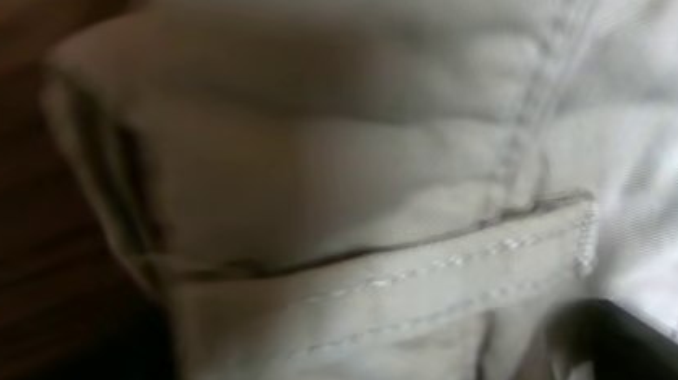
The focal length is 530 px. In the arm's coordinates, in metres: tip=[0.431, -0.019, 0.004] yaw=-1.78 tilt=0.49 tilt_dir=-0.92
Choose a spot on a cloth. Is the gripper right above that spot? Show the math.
Cloth: at (638, 4)
Where the gripper would land: (366, 290)
Gap right in the picture ≈ 0.061 m
Gap up in the picture ≈ 0.061 m
Picture right, in the arm's axes = (cos(yaw), sin(yaw)) = (cos(-1.78), sin(-1.78)) = (-0.208, -0.978)
Picture up, in the arm's axes = (-sin(yaw), cos(yaw)) = (0.978, -0.208)
Move = gap right × picture right + gap up × picture up = 0.061 × (-0.208, -0.978) + 0.061 × (0.978, -0.208) = (0.047, -0.072) m
New position = tip + move = (0.431, -0.019) + (0.047, -0.072) = (0.478, -0.091) m
Length of the move = √(0.047² + (-0.072)²) = 0.086 m
Lined up (within 0.02 m)? 0.086 ≥ 0.02, so no
